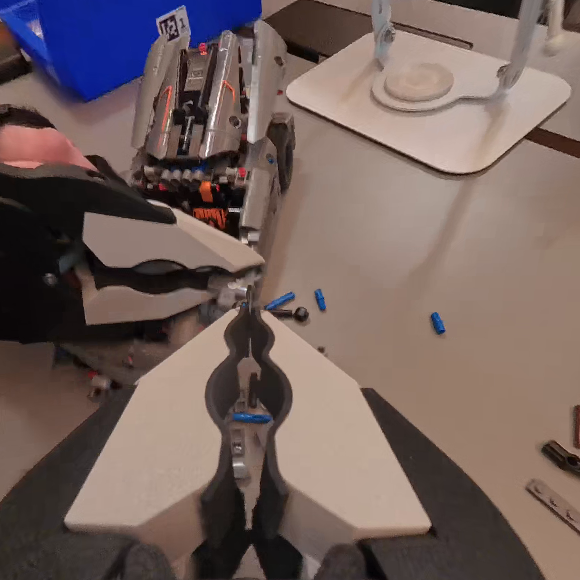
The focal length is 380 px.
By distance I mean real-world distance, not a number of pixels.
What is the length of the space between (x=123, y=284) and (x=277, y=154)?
0.19m

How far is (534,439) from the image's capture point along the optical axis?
8.49 inches

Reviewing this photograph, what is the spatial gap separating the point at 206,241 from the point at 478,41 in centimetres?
43.6

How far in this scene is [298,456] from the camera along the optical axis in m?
0.07

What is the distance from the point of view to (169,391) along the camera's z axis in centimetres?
8.7

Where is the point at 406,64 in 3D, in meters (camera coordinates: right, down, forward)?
(0.112, -0.224, 0.452)

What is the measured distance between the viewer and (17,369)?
10.02 inches

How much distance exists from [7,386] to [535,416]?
34.1 centimetres

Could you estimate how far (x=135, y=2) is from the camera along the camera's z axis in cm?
45.2

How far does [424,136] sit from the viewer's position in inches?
14.99

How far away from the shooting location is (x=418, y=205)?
333 mm

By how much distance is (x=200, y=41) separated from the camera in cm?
53.4

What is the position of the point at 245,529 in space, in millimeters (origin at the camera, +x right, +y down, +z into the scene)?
(-25, 131, 188)

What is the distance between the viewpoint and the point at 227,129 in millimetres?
286

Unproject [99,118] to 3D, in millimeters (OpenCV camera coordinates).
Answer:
(-224, -192, 453)
